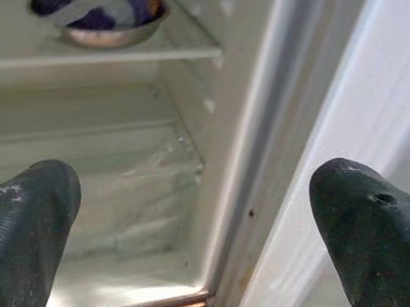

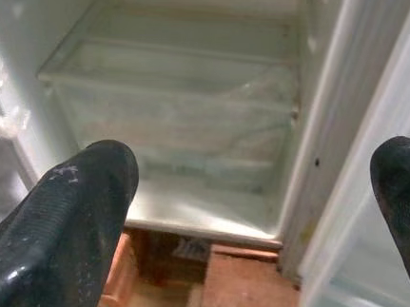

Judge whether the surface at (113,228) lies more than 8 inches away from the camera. no
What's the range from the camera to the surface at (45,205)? around 3 inches
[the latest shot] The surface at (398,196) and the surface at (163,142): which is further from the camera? the surface at (163,142)
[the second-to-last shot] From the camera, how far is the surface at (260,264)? around 19 inches
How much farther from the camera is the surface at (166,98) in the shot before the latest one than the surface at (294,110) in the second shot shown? 6 inches
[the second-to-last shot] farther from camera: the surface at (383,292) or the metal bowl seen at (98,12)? the metal bowl seen at (98,12)
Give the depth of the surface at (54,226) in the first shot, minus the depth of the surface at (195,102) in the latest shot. -20 inches
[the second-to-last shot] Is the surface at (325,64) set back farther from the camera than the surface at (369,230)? yes
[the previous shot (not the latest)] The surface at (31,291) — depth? around 3 inches
